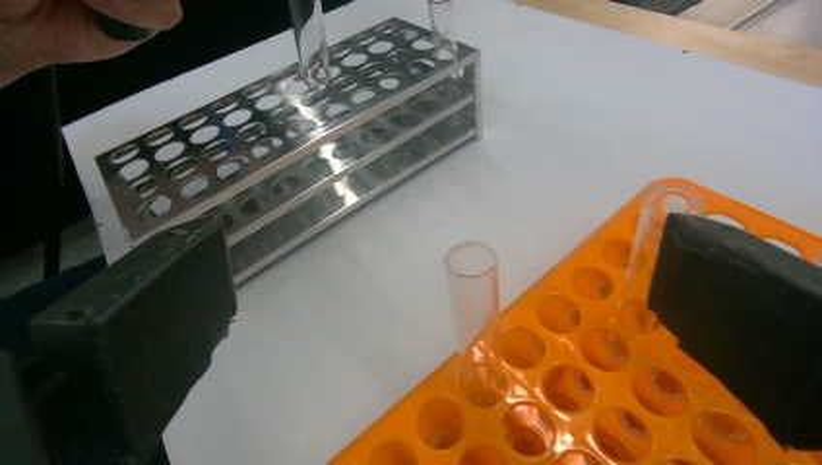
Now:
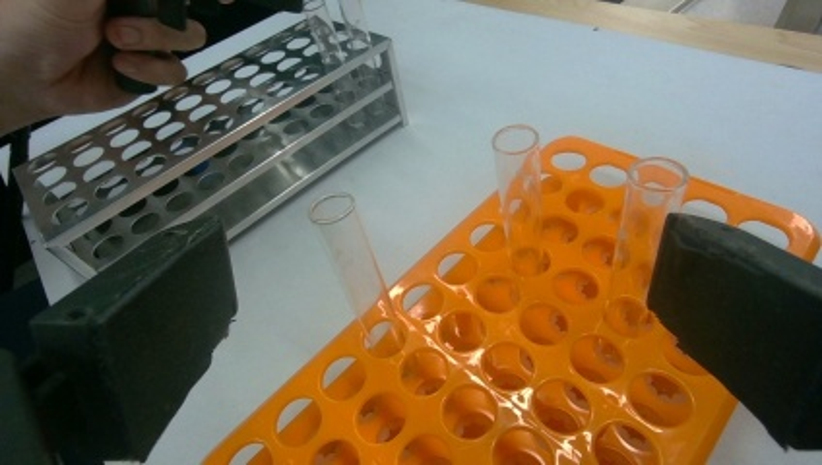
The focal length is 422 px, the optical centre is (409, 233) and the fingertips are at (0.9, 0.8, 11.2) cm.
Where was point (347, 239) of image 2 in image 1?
[475, 289]
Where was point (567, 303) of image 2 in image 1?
[682, 369]
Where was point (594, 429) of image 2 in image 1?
out of view
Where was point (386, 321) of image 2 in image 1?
[485, 365]
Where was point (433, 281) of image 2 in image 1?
[533, 327]
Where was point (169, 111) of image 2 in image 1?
[249, 109]
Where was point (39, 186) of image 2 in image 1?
[122, 180]
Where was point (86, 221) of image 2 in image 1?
[170, 221]
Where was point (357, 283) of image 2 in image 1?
[472, 329]
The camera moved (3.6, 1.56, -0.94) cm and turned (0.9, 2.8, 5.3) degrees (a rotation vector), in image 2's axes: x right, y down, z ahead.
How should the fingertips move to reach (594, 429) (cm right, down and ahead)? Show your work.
Match in image 1: out of view, so can't triangulate
Depth ≈ 13.6 cm
Right of the camera = (x - centre x) · depth / focal length = (594 - 409) · 13.6 / 422 = 6.0 cm
Down from the camera = (y - centre y) · depth / focal length = (429 - 233) · 13.6 / 422 = 6.3 cm
Offset = (right, down, depth) - fingertips = (6.0, 6.3, 13.6) - (0.9, 0.8, 11.2) = (5.1, 5.5, 2.4) cm
Would closing now pinch that exact spot? no
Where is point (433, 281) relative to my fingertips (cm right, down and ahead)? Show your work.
Match in image 1: (533, 327)
Lens distortion: small
Without the rotation = (533, 327) rotated by (-0.9, -2.8, -5.3) degrees = (520, 322)
Disparity in x = 520 - 433 = 87 px
Pixels from centre = 520 - 409 = 111 px
Depth = (focal length · move right - pixels from centre · move ahead) / disparity = (422 · 3.6 - 111 · (-0.94)) / 87 = (1519.2 - (-104.34)) / 87 = 1623.54 / 87 = 18.7 cm
Right of the camera = (x - centre x) · depth / focal length = (433 - 409) · 18.7 / 422 = 1.1 cm
Down from the camera = (y - centre y) · depth / focal length = (281 - 233) · 18.7 / 422 = 2.1 cm
Offset = (right, down, depth) - fingertips = (1.1, 2.1, 18.7) - (0.9, 0.8, 11.2) = (0.2, 1.3, 7.5) cm
Would closing now pinch that exact spot? no
